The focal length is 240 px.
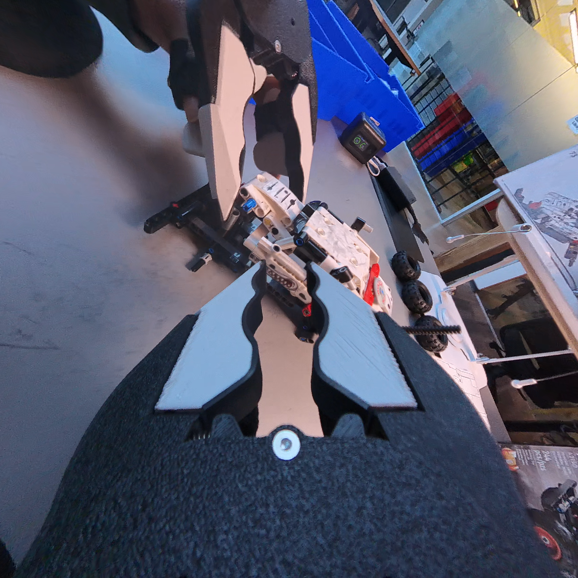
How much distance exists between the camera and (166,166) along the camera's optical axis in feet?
0.711

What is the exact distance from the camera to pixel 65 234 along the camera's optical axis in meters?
0.150

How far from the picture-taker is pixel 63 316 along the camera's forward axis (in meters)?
0.134

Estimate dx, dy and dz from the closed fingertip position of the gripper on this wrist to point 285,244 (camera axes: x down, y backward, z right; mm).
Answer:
(-16, -11, -2)

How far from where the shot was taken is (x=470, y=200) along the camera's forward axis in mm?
4297

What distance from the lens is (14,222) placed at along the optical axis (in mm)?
138

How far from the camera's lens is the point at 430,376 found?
0.071 metres

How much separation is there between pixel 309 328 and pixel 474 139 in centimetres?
518.6

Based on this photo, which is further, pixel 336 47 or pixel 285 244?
pixel 336 47

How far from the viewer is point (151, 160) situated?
210 mm

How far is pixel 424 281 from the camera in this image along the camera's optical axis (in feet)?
1.550

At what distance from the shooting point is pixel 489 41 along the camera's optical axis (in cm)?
359.3

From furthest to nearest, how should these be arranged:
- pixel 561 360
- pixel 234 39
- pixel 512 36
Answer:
pixel 512 36
pixel 561 360
pixel 234 39

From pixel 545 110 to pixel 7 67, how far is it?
4847 millimetres

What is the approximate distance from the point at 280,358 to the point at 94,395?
0.124 meters

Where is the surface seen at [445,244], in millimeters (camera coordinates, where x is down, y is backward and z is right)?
(-618, -3354, 2159)

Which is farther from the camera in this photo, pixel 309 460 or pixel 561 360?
pixel 561 360

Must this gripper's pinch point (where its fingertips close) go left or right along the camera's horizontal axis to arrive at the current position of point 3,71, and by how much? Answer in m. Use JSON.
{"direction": "left", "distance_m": 0.196}

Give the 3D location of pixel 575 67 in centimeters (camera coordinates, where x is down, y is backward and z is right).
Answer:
(-258.3, -283.3, 334.3)

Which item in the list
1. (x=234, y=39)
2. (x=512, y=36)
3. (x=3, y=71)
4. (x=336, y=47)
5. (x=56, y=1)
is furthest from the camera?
(x=512, y=36)

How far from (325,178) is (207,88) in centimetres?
29.5

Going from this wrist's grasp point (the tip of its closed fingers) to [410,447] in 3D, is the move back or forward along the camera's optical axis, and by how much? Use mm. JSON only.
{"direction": "back", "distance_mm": 98}

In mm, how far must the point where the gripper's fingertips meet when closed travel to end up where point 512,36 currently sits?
5680

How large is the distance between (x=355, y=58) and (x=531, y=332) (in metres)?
2.267

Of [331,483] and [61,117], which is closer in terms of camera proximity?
[331,483]

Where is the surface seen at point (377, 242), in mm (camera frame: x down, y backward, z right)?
(-81, -420, 154)

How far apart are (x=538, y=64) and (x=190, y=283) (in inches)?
206.38
